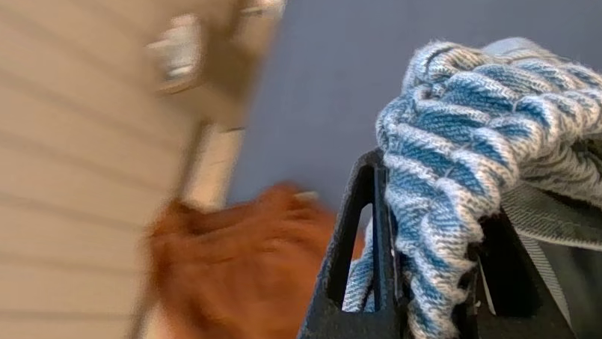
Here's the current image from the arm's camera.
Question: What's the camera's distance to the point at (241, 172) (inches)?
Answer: 27.0 inches

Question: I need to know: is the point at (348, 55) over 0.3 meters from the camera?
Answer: Yes

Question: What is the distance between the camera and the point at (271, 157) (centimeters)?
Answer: 65.6 centimeters

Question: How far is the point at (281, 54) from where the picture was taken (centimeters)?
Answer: 70.1 centimeters

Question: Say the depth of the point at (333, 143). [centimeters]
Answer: 59.8 centimeters

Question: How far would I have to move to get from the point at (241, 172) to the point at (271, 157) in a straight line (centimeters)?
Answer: 5.7 centimeters

